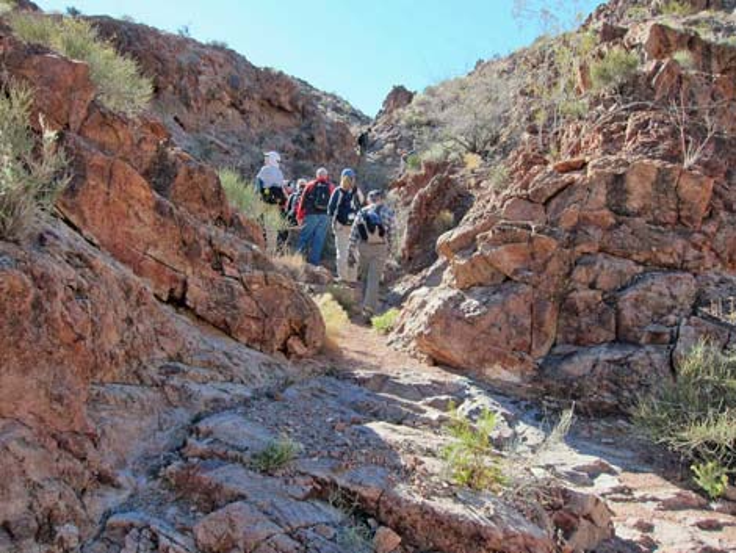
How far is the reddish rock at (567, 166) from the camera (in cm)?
707.8
